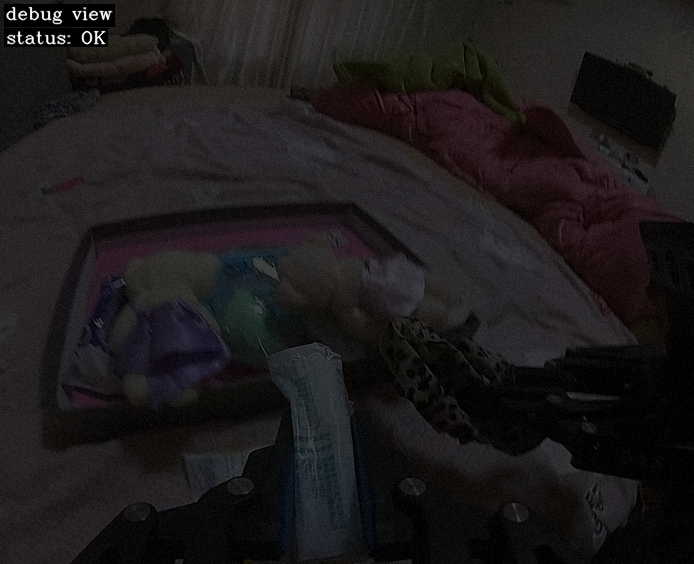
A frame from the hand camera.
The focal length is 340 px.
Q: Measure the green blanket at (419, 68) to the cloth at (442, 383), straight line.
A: 112.8 cm.
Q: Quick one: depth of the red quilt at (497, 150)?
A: 81.9 cm.
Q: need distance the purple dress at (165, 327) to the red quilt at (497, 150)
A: 92.5 cm.
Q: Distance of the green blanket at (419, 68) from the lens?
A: 95.4 cm.
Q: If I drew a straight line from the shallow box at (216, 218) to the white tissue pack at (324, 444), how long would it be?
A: 30.2 cm.
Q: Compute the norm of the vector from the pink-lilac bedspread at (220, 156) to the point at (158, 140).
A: 16.0 cm.
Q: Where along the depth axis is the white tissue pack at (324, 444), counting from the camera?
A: 9.0 cm.
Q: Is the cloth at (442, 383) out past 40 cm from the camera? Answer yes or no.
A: No.
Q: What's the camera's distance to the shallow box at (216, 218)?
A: 33.7 cm.
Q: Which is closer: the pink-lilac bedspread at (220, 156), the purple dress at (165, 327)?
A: The purple dress.
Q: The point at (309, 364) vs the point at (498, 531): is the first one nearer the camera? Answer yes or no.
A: No.
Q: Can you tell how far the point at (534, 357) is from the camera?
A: 29.1 cm.
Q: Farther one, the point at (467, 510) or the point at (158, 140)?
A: The point at (158, 140).
